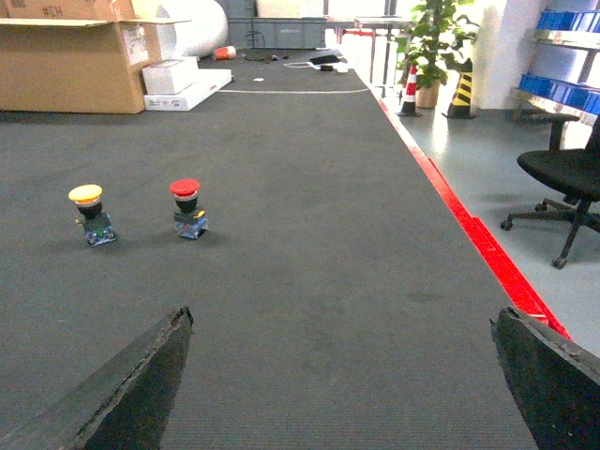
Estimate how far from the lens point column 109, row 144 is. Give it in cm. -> 89.8 cm
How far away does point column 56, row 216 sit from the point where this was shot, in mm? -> 589 mm
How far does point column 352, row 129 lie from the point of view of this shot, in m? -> 1.020 m
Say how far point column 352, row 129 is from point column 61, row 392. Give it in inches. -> 34.6 in
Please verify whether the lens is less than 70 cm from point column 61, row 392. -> Yep
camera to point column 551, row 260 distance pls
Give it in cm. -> 186.3 cm
